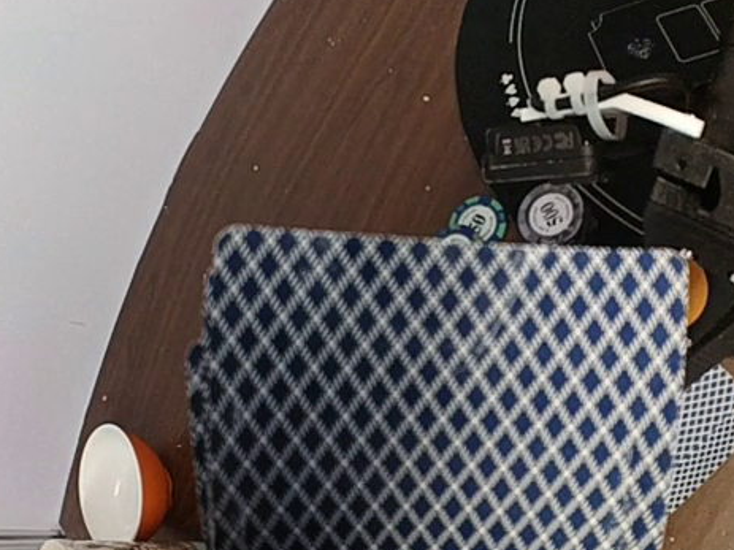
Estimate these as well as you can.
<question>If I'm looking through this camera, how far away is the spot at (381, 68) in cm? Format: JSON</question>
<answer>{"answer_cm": 43}</answer>
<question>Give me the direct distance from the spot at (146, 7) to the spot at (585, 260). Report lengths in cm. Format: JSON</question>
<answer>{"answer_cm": 58}</answer>
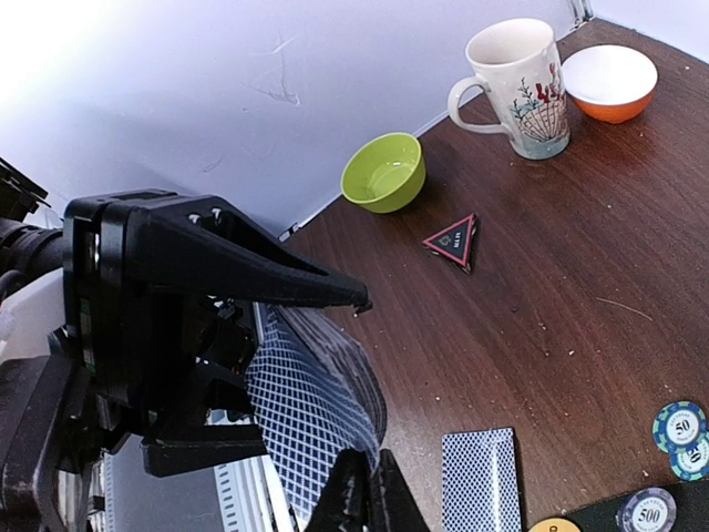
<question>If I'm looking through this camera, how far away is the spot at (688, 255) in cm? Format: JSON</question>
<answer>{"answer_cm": 25}</answer>
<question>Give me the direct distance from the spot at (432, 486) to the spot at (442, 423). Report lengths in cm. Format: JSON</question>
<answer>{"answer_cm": 6}</answer>
